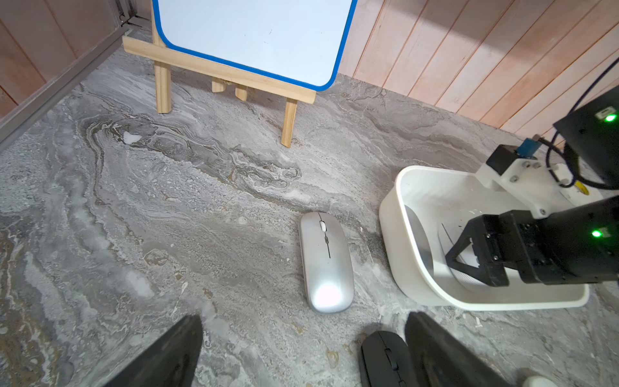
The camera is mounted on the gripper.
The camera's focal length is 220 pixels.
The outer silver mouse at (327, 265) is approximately 2 in in width.
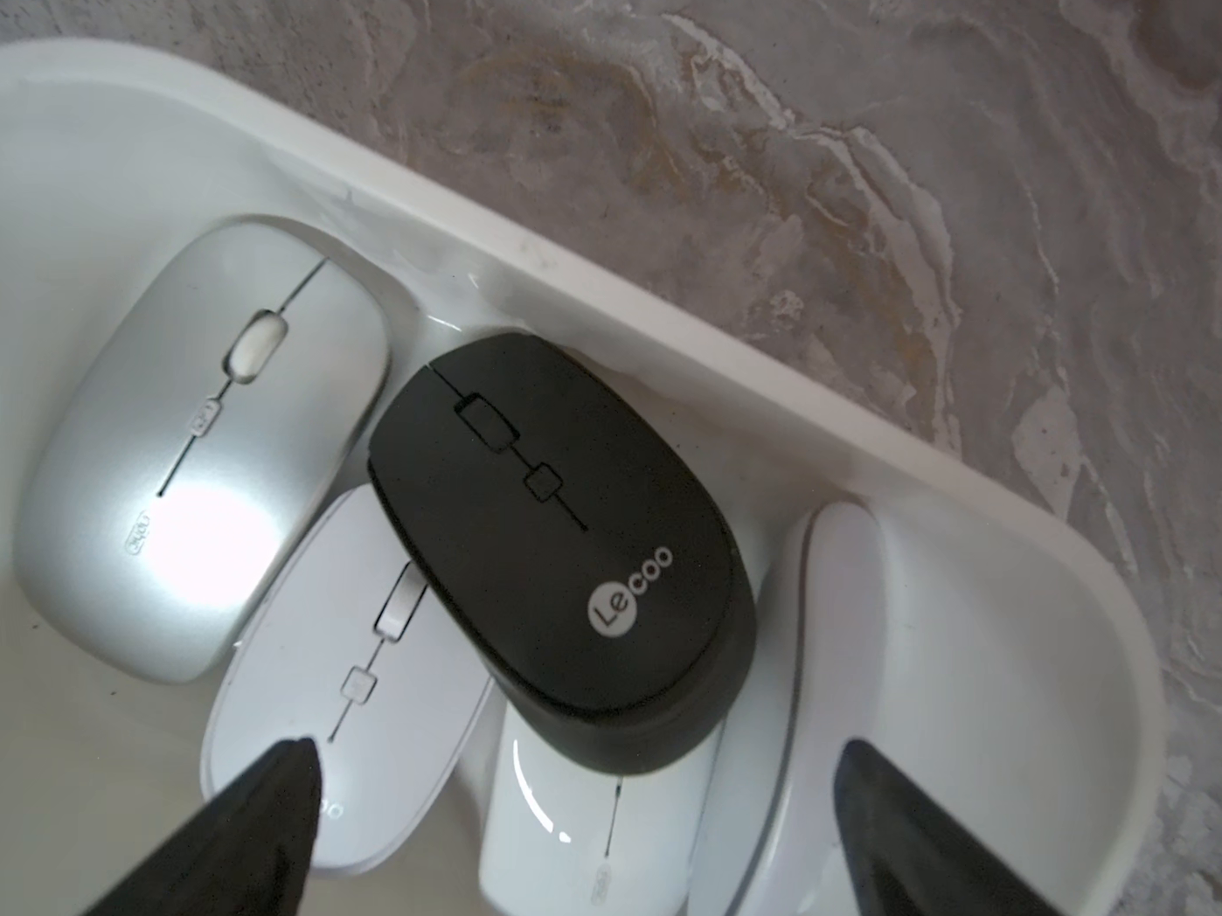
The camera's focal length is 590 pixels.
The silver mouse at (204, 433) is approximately 2 in in width.
